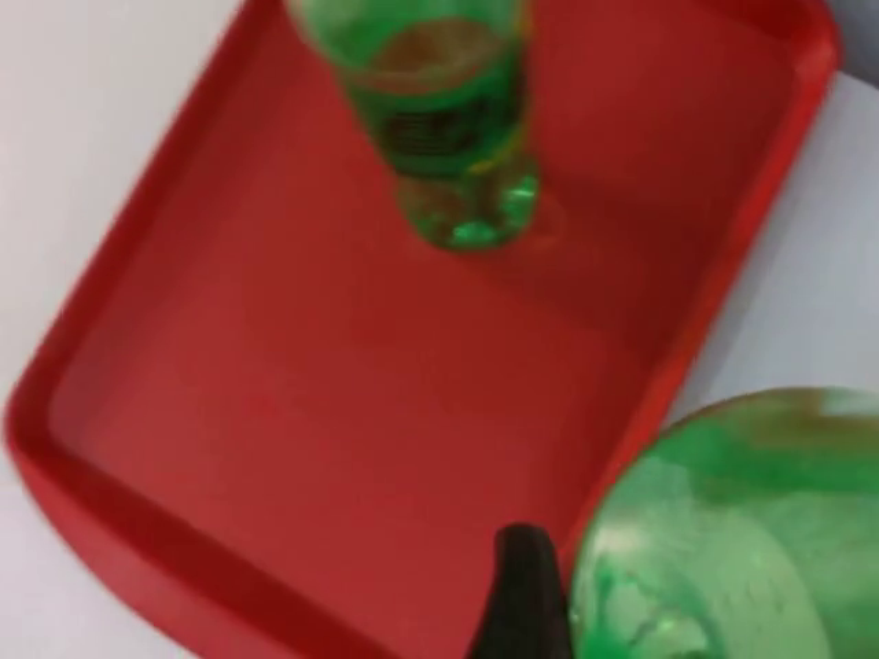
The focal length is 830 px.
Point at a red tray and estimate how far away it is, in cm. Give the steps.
Pixel: (284, 411)
Opposite edges: (173, 128), (661, 419)
Size in pixels = sqrt((661 - 173)^2 + (419 - 128)^2) = 568 px
Physical size: about 25.9 cm
Depth = focal length * physical size / size in pixels = 830 * 25.9 / 568 = 37.8 cm
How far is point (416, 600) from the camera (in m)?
0.35
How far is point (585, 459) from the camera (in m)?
0.35
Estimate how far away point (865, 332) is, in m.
0.35
